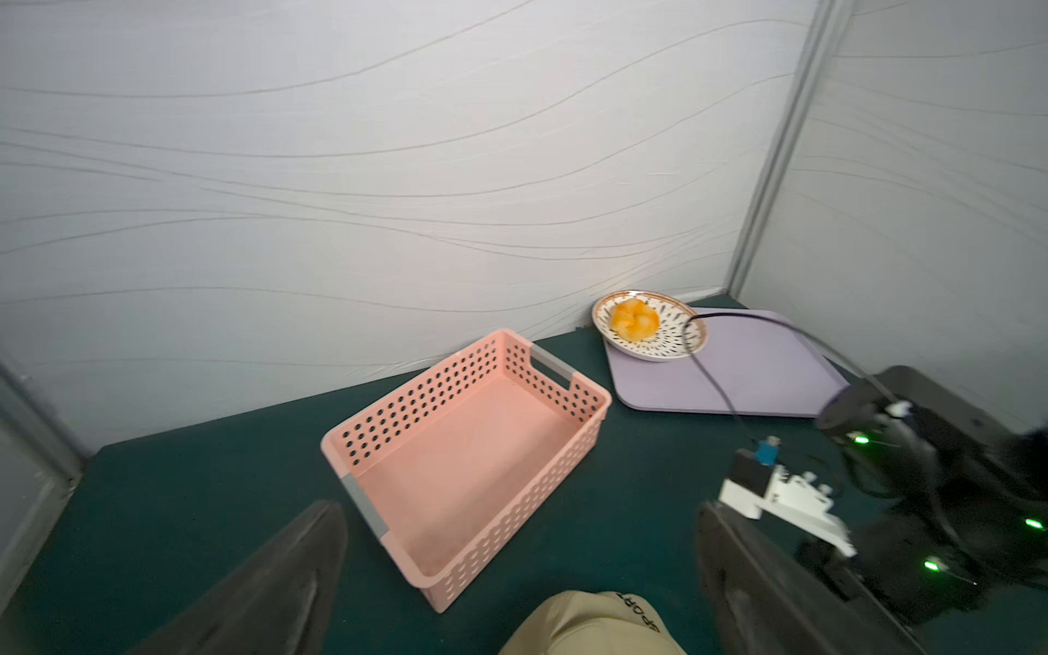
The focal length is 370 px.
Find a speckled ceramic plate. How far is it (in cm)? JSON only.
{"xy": [664, 346], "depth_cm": 65.8}
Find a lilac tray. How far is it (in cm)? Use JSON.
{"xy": [776, 378], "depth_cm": 61.3}
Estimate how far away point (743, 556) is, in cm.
7.9
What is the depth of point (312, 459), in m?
0.482
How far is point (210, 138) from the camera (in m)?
0.398
